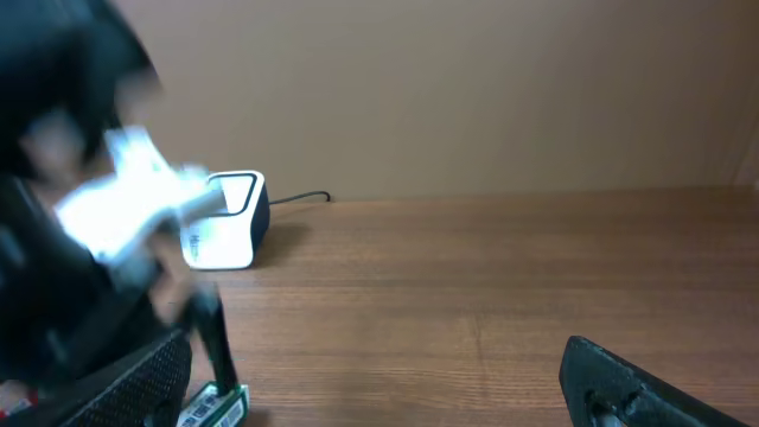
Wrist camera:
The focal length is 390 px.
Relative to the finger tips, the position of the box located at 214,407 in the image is lower.
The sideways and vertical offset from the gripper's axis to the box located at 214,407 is 4.3 in left and 6.1 in down.
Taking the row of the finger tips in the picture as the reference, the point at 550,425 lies below it.
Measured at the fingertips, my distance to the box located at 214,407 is 8.5 in.
